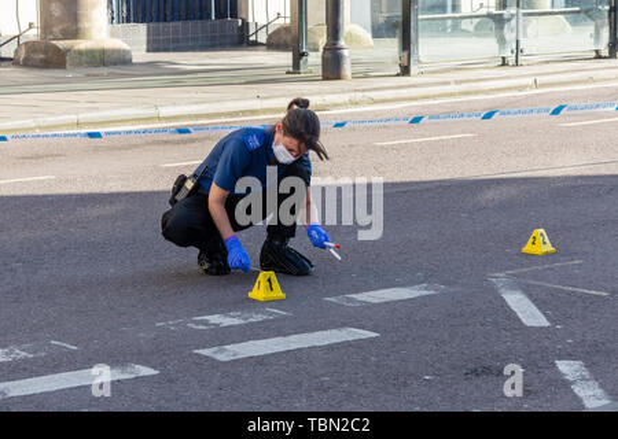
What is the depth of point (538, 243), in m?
7.902
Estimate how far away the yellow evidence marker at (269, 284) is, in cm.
677.3
